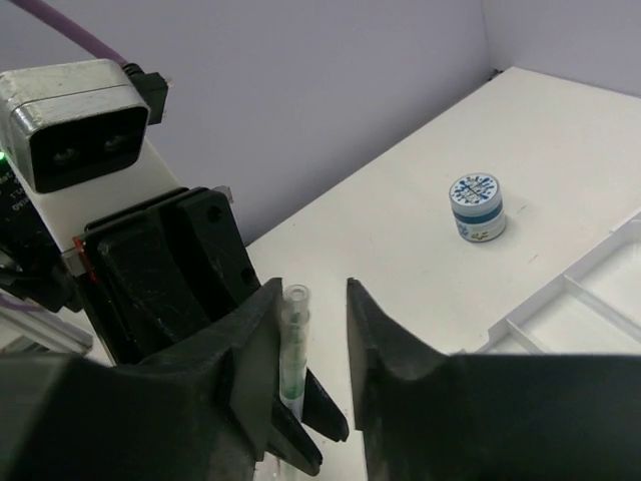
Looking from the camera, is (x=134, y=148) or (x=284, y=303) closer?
(x=284, y=303)

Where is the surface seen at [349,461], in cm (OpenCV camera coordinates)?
(2.1, 23.9, 41.7)

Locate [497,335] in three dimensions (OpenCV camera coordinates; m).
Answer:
(0.183, 0.106, 0.426)

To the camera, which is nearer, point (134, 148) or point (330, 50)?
point (134, 148)

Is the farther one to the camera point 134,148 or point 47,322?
point 47,322

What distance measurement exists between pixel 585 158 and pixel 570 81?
20.6cm

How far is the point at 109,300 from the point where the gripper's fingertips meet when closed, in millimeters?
86

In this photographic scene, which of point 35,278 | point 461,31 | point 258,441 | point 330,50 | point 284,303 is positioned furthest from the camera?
point 461,31

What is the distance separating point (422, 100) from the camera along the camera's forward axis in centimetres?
80.5

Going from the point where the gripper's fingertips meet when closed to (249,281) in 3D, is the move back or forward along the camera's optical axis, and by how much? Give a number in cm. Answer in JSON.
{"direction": "forward", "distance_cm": 3.4}

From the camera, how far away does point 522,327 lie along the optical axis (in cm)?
43.3

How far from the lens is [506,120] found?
0.68m

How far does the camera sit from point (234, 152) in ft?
2.30

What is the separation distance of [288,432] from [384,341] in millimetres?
93

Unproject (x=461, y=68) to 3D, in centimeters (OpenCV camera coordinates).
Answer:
(27.2, -34.8, 80.5)

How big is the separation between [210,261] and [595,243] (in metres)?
0.47

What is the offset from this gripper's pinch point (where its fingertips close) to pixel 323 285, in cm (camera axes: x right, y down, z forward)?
(-0.4, 5.4, 45.5)

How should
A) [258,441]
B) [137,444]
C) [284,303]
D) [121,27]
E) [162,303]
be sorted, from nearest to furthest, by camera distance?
[137,444] → [258,441] → [284,303] → [162,303] → [121,27]

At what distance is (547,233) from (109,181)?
1.645 feet

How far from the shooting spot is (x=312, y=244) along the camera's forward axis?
67.5cm

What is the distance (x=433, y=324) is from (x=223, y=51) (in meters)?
0.51

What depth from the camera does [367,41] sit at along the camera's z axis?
2.287ft

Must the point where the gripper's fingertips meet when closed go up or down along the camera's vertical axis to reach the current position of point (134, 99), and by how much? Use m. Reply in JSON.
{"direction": "up", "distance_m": 0.070}

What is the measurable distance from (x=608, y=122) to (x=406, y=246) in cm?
35.2

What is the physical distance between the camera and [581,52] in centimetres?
62.1

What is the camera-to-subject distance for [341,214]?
2.281 ft

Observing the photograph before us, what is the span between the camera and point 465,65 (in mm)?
807
